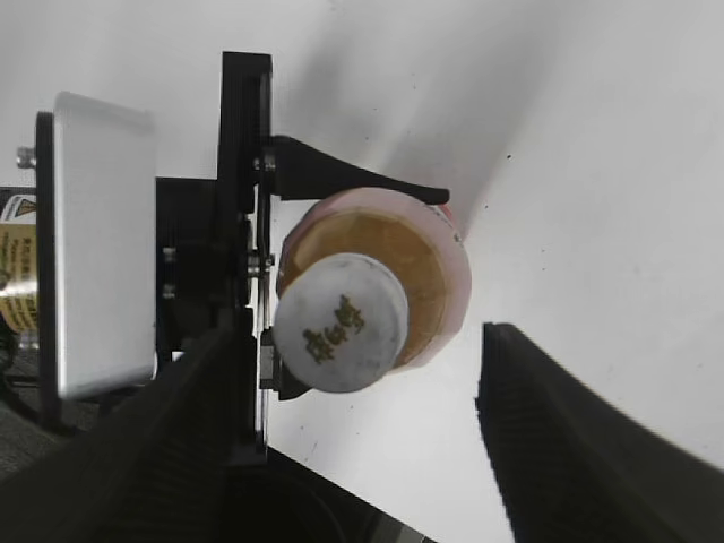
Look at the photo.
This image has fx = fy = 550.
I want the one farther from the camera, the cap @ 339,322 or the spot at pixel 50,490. The cap @ 339,322
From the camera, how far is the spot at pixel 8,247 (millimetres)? About 157 mm
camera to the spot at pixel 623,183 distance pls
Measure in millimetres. About 297 mm
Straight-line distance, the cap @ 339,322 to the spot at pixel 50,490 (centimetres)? About 5.0 cm
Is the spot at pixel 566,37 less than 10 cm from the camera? No
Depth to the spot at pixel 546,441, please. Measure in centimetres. About 8.4 cm
